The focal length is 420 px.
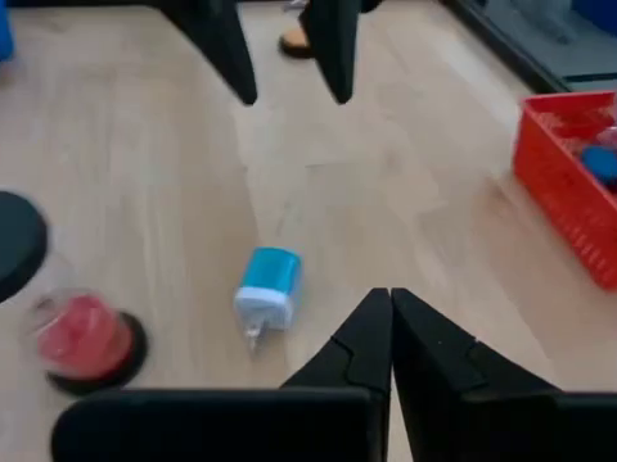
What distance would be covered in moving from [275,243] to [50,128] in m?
0.21

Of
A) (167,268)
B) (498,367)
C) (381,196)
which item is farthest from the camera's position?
(381,196)

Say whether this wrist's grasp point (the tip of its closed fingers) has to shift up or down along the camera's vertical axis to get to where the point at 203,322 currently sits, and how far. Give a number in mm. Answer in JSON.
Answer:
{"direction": "down", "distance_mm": 32}

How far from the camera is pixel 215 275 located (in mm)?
257

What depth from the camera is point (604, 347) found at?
22.8 centimetres

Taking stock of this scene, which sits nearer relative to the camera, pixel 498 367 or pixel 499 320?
pixel 498 367

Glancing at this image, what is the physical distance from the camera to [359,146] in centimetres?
34.1

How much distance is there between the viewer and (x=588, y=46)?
90.18 inches

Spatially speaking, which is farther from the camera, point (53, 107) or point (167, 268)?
point (53, 107)

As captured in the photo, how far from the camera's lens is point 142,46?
43.6 centimetres

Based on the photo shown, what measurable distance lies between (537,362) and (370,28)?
0.41 metres

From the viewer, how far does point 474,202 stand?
0.993 ft

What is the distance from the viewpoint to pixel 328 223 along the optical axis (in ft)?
0.94

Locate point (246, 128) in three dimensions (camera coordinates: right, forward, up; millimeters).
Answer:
(-51, 352, 85)

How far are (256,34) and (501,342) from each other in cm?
40.3

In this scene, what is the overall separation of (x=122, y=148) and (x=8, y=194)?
0.18 metres

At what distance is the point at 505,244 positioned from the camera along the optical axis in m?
0.28

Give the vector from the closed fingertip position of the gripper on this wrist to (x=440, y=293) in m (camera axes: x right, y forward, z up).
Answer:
(0.061, 0.143, -0.019)

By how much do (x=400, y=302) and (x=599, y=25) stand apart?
3274mm

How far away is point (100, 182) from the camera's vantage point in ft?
1.00

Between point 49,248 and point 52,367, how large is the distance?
0.244ft

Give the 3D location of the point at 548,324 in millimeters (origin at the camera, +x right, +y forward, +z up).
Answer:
(145, 237, -56)

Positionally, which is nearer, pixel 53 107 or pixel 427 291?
pixel 427 291

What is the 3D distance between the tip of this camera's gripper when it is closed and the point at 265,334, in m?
0.14

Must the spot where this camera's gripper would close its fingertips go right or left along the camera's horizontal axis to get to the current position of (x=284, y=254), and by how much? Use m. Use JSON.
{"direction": "left", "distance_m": 0.033}

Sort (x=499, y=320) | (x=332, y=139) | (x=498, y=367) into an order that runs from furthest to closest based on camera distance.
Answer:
(x=332, y=139) > (x=499, y=320) > (x=498, y=367)

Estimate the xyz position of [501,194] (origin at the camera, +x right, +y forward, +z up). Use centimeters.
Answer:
(15.0, 30.8, 2.8)
